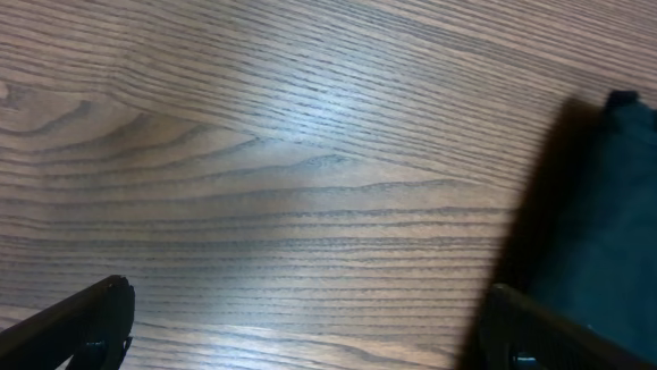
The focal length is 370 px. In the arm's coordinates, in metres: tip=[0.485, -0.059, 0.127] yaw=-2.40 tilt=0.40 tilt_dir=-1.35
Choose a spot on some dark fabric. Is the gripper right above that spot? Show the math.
Dark fabric: at (601, 283)
Spot straight below the gripper: (263, 197)
Error right in the image ≈ 0.209 m
Error up in the image ≈ -0.053 m
Image right, in the arm's axes = (cos(yaw), sin(yaw)) = (cos(-2.40), sin(-2.40)) = (-0.737, -0.675)
Image up, in the arm's axes = (-sin(yaw), cos(yaw)) = (0.675, -0.737)
Move = error right × image right + error up × image up = 0.209 × (-0.737, -0.675) + (-0.053) × (0.675, -0.737) = (-0.190, -0.102) m
Target = tip + move = (0.485, -0.059) + (-0.190, -0.102) = (0.295, -0.161) m
Distance to move = √((-0.190)² + (-0.102)²) = 0.216 m
Lined up (within 0.02 m)? 0.216 ≥ 0.02, so no
